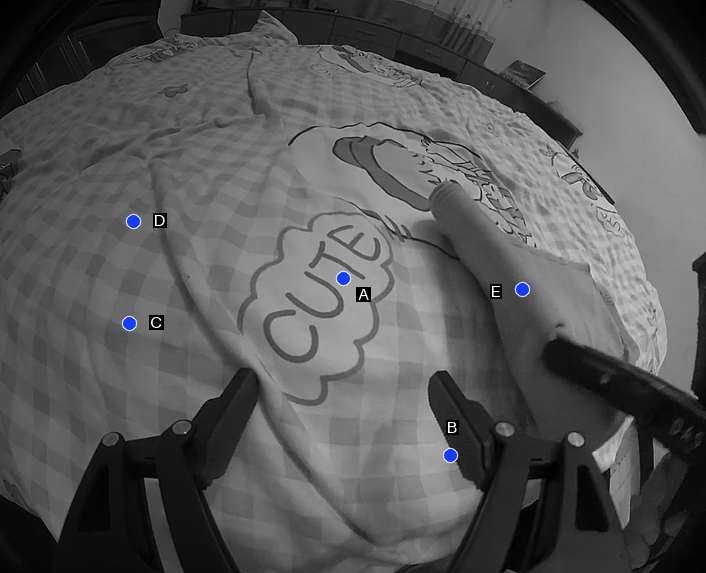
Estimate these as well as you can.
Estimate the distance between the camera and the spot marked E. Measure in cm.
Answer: 13.2 centimeters.
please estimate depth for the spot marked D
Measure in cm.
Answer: 14.8 centimeters.
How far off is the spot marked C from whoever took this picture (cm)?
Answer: 11.5 centimeters.
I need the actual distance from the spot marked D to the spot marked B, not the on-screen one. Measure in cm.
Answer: 27.1 centimeters.
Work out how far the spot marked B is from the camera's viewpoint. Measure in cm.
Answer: 14.0 centimeters.
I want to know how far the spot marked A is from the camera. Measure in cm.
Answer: 16.0 centimeters.
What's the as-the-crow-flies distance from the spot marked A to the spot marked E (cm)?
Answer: 10.8 centimeters.
